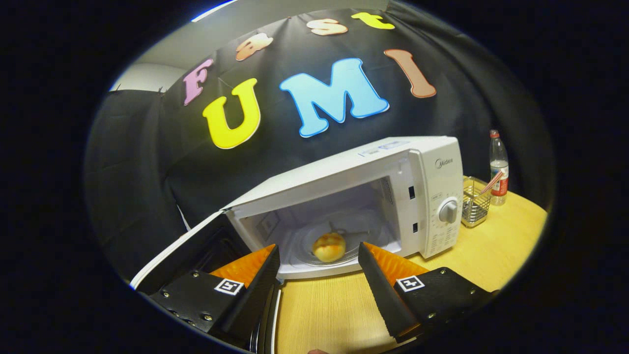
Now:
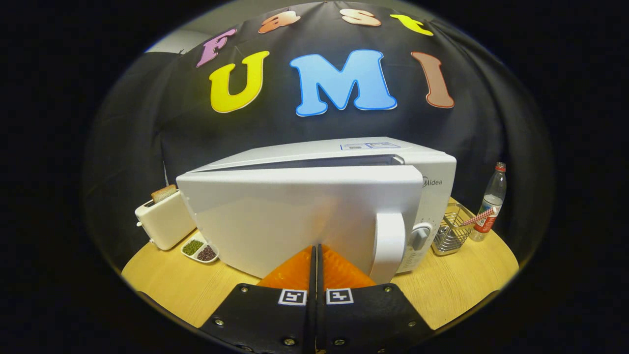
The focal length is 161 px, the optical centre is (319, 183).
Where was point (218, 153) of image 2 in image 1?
[236, 188]
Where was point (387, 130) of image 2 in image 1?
[388, 130]
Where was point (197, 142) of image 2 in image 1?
[210, 180]
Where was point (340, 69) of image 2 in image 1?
[328, 83]
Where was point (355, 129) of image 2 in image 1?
[359, 137]
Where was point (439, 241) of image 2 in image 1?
[466, 215]
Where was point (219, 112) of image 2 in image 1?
[224, 148]
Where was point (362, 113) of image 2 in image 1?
[361, 121]
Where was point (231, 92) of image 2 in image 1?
[230, 126]
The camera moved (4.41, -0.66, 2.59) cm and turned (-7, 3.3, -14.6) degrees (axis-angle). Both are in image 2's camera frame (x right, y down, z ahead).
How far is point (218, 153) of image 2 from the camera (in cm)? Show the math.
Match in image 1: (236, 188)
Lens distortion: too large to triangulate
Estimated depth ≈ 58.0 cm
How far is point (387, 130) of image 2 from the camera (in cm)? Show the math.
Match in image 1: (388, 130)
Lens distortion: too large to triangulate
Estimated depth ≈ 48.9 cm
